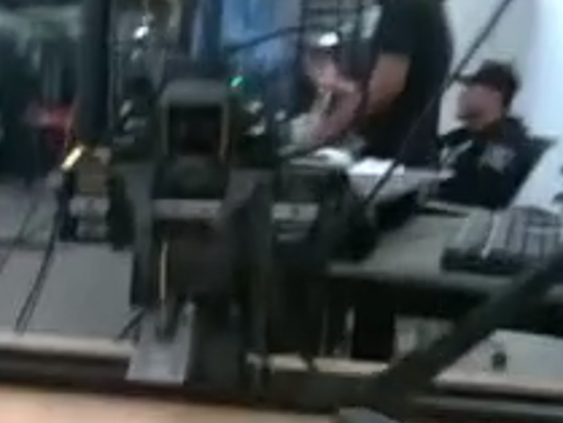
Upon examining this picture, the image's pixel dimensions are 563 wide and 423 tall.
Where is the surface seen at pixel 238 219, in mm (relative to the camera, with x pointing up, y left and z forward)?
(-6, 31, 607)

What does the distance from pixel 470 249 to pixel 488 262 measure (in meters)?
0.045

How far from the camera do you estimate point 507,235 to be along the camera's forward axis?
1.230 meters

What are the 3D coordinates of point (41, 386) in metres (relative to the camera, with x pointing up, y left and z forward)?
(-0.155, 0.211, 0.746)

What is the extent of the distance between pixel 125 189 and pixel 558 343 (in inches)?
23.99

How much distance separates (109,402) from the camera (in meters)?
0.725

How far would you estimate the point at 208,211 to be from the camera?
24.41 inches

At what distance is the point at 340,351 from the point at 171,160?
569mm

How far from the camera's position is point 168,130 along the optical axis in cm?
63.1

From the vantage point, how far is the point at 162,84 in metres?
0.643

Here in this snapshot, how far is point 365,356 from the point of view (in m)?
1.135

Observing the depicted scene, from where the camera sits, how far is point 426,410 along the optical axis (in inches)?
30.10

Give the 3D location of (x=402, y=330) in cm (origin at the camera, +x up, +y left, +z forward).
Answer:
(-14.7, -14.1, 112.3)

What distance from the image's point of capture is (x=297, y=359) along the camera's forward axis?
0.824 metres

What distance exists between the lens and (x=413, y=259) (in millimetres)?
1169
